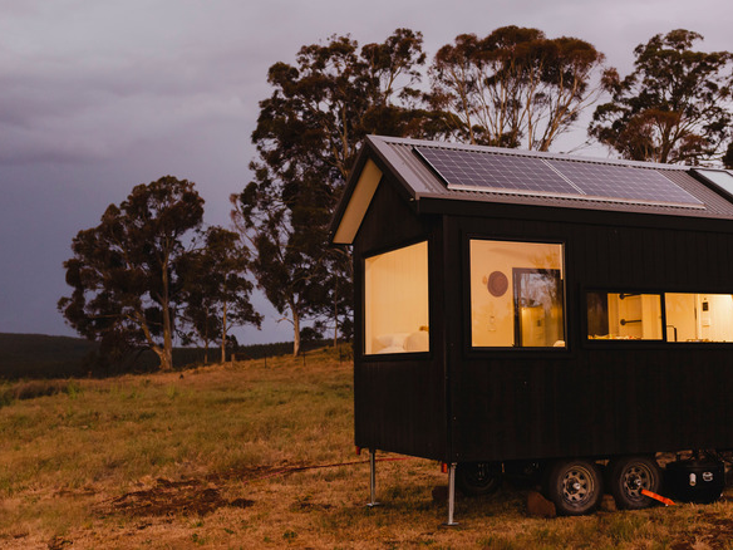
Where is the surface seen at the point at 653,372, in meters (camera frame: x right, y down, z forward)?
(3.47, 1.18, 9.87)

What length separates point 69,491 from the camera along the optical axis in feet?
41.5

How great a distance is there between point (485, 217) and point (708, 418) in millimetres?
3941

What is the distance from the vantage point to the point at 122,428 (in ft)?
63.1

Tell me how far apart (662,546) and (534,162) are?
5.13 metres

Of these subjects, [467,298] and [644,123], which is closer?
[467,298]

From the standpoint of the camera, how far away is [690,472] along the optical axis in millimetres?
9845

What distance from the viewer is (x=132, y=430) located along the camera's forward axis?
748 inches

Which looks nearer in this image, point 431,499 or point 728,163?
point 431,499

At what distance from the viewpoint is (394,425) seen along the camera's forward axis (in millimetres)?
9927

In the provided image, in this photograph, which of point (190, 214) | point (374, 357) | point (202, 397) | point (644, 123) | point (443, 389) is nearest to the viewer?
point (443, 389)

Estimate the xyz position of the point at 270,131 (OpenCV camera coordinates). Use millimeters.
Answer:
(-4442, -6650, 37941)

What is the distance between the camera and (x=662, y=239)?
33.3 feet

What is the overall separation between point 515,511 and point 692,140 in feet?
95.7

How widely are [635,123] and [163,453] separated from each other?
25807mm

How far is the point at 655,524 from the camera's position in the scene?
8.71 meters

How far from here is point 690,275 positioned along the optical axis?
10.3 metres

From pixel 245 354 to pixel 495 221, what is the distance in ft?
136

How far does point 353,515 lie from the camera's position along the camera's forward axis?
999 centimetres

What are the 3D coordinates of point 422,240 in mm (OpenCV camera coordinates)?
(640, -396, 9386)

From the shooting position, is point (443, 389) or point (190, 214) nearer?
point (443, 389)

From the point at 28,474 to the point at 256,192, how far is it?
1089 inches

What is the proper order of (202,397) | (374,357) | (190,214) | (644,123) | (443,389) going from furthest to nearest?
(190,214)
(644,123)
(202,397)
(374,357)
(443,389)
